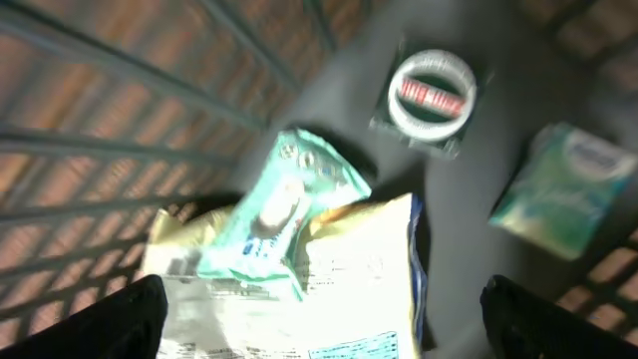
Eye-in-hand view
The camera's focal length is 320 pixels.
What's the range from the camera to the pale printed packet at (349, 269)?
It's roughly 218 mm from the lens.

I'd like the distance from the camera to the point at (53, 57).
It's roughly 86 mm from the lens.

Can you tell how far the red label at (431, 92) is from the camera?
The camera is 215 mm from the red label at (431, 92).

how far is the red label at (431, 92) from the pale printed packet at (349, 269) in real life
Somewhere around 131 mm.

